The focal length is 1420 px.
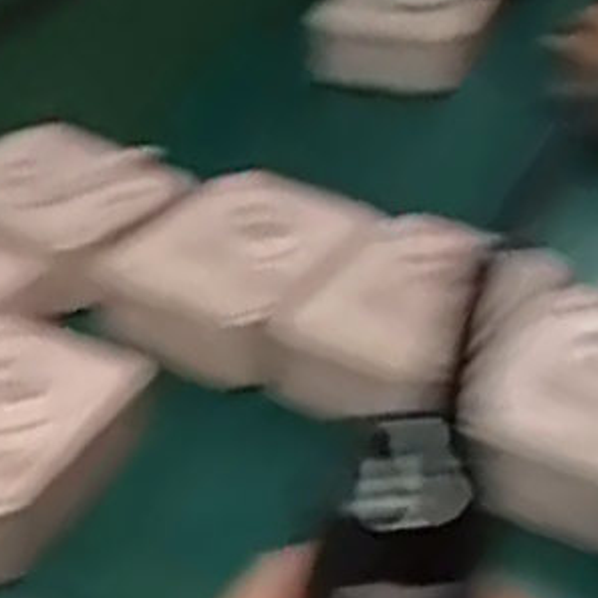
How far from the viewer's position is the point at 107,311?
0.73m

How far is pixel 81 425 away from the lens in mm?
648

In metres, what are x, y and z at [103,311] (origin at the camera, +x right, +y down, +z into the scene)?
(-0.102, 0.006, 0.742)

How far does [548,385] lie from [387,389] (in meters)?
0.09

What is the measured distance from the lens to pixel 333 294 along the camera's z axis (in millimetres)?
684

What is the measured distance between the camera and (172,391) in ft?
2.17

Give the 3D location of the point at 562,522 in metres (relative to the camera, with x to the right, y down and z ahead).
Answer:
(0.115, 0.098, 0.628)

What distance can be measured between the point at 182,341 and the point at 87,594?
17.1 centimetres

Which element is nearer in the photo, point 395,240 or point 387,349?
point 387,349

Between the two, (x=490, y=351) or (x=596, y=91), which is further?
(x=596, y=91)

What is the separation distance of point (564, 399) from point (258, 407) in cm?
14.7

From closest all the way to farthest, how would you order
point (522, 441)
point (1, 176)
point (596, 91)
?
1. point (522, 441)
2. point (1, 176)
3. point (596, 91)

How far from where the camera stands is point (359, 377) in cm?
68.2

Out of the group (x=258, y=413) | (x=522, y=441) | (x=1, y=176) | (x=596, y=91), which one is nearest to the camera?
(x=522, y=441)

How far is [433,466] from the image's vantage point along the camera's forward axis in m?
0.27

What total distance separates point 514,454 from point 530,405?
0.076ft

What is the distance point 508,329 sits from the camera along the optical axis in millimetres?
677

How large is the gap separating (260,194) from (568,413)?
22.5 centimetres

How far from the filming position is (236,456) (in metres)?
0.66

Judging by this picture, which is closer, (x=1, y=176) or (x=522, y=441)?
(x=522, y=441)

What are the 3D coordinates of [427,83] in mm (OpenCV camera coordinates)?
(86, -145, 988)

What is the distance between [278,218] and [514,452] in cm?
20.3

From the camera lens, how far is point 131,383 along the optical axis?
0.65m
